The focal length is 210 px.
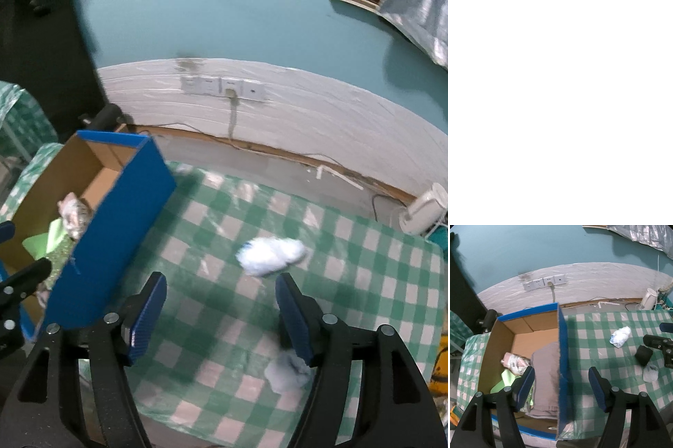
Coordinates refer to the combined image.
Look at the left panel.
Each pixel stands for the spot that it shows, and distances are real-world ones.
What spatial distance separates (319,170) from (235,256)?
716 mm

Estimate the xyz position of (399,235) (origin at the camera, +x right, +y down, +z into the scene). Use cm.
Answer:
(31.8, 2.2, 28.8)

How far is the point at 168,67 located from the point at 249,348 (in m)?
0.932

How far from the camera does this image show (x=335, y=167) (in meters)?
0.820

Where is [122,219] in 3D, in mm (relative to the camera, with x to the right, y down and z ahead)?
(-128, -5, 247)

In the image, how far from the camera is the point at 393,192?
75.5 cm

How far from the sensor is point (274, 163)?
0.871 meters

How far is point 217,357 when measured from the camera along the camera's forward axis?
244 millimetres

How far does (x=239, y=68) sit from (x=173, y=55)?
266 millimetres

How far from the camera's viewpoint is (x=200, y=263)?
0.995 feet

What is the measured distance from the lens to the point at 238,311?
0.276 metres

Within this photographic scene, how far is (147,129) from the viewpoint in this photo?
39.66 inches

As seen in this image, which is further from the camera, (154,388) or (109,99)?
(109,99)

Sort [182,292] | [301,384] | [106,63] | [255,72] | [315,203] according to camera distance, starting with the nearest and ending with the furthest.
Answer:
[301,384] → [182,292] → [315,203] → [255,72] → [106,63]

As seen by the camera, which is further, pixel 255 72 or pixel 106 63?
pixel 106 63

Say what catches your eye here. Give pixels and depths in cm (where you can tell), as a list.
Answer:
- white appliance (426, 209)
- blue-edged cardboard box (133, 207): 26.1 cm

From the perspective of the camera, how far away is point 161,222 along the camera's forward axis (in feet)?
1.049

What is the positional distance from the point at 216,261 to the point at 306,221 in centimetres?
15.3
